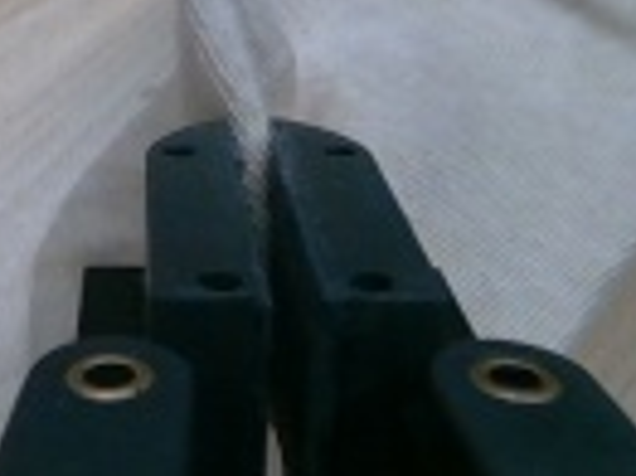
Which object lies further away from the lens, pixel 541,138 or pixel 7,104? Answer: pixel 7,104
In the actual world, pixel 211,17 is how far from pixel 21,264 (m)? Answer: 0.067 m
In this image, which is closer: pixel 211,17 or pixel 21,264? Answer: pixel 211,17
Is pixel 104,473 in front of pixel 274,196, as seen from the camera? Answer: yes
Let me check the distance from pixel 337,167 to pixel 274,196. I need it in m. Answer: 0.006 m
